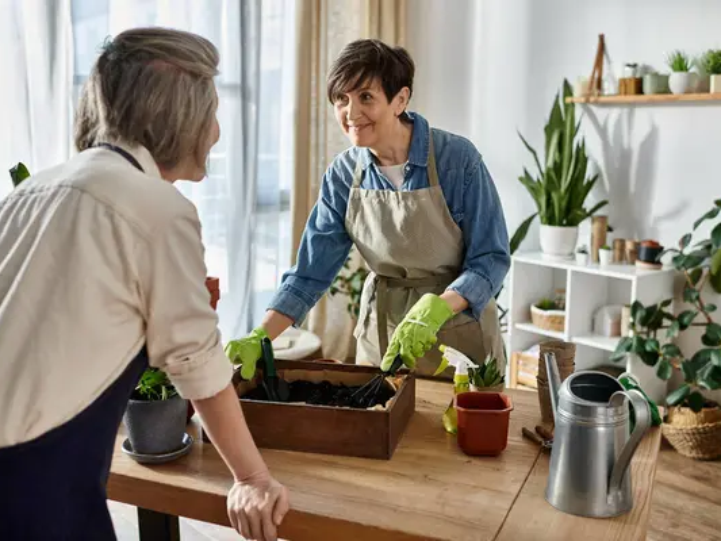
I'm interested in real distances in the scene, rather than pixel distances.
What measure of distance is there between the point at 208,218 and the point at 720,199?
2402 mm

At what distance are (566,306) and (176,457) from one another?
280 cm

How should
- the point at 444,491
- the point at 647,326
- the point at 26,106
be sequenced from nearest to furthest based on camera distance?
the point at 444,491
the point at 26,106
the point at 647,326

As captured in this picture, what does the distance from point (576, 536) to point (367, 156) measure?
133cm

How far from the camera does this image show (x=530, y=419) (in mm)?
1852

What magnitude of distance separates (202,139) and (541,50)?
3.40 meters

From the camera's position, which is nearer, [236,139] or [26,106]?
[26,106]

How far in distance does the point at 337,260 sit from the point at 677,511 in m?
1.84

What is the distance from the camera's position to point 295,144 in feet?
14.3

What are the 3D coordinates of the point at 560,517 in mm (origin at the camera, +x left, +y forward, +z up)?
(-345, 1399, -425)

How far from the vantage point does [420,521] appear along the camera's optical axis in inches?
54.0

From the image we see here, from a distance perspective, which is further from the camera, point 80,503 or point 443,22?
point 443,22

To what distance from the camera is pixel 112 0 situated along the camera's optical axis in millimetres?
3451

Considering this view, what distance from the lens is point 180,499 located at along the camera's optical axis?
4.96ft

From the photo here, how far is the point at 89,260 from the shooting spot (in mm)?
1112

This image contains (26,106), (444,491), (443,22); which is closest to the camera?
(444,491)

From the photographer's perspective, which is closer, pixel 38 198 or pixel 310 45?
pixel 38 198

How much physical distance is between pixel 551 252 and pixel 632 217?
17.3 inches

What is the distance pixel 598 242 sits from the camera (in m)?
4.04

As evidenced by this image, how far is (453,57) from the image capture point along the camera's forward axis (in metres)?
4.74

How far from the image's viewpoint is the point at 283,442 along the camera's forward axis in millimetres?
1678

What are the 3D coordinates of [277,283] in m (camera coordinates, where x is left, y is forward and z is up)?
(0.46, 4.51, -0.07)

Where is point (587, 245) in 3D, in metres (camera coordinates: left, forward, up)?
(-1.20, 4.27, 0.13)
